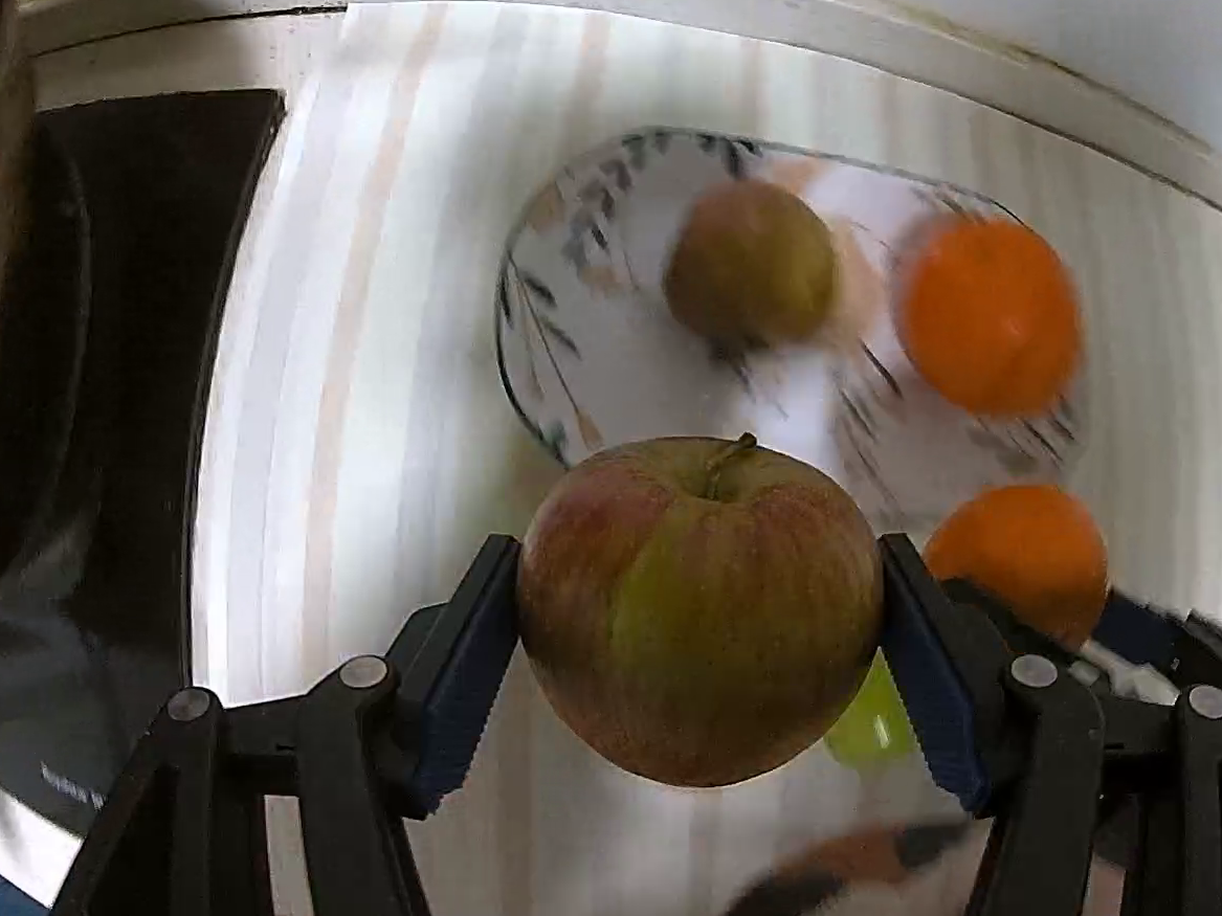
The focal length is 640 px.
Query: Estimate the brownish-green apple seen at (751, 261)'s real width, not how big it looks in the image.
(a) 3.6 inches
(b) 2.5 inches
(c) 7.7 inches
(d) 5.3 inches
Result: b
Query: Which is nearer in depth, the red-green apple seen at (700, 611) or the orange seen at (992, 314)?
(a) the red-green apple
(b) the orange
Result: a
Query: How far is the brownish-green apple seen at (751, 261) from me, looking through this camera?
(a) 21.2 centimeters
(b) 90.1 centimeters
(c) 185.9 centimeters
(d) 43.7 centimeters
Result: a
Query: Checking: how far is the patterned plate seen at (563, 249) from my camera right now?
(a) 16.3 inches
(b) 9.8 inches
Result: b
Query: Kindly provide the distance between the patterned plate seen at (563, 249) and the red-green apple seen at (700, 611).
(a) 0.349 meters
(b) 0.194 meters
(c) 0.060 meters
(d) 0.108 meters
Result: b
